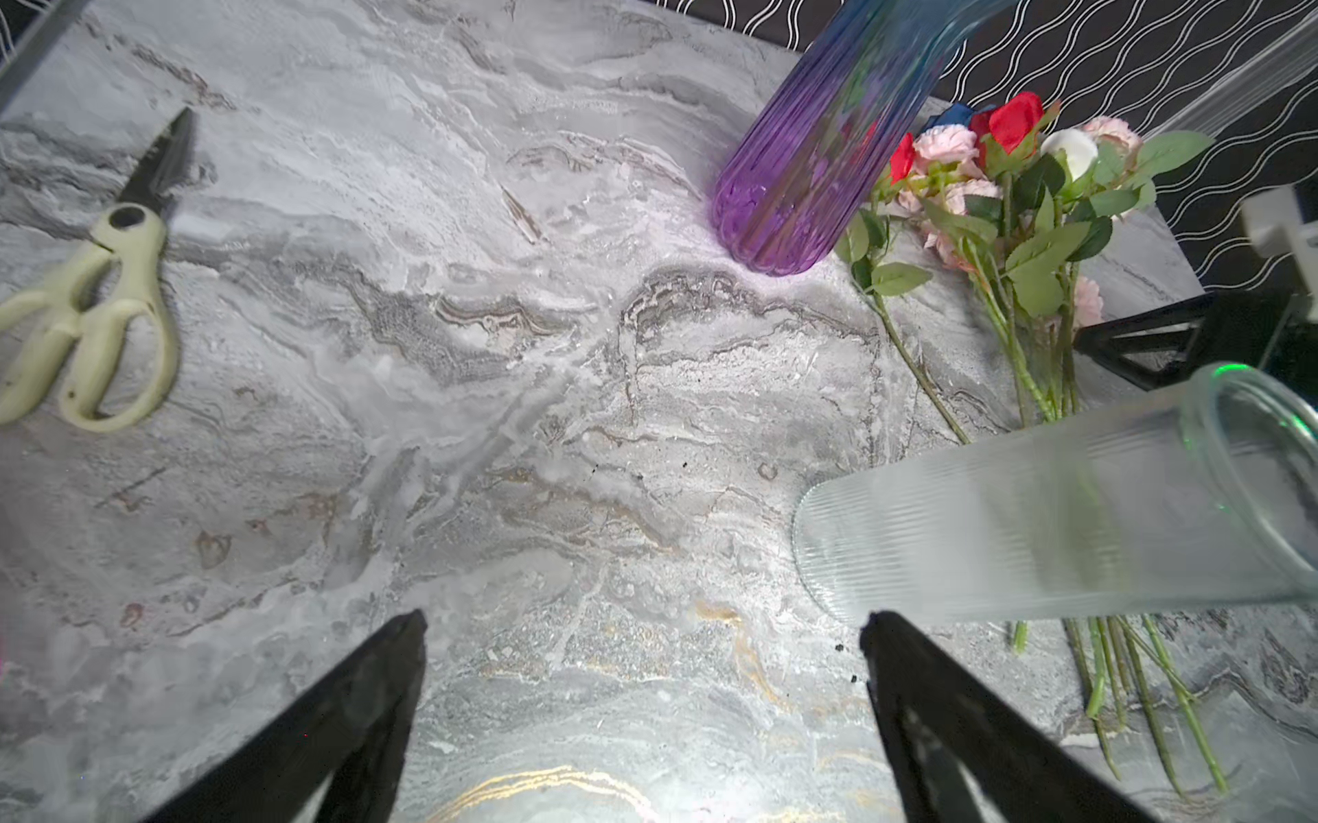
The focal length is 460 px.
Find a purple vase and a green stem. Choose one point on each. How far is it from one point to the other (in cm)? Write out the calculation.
Purple vase: at (803, 169), depth ≈ 29.9 cm
Green stem: at (922, 378), depth ≈ 38.3 cm
Difference across the image ≈ 17.8 cm
Depth difference = 38.3 - 29.9 = 8.4 cm
Distance = sqrt(difference across the image^2 + depth difference^2) = sqrt(17.8^2 + 8.4^2) = 19.7 cm
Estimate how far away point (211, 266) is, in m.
0.264
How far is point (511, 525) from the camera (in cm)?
25.6
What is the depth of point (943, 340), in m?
0.413
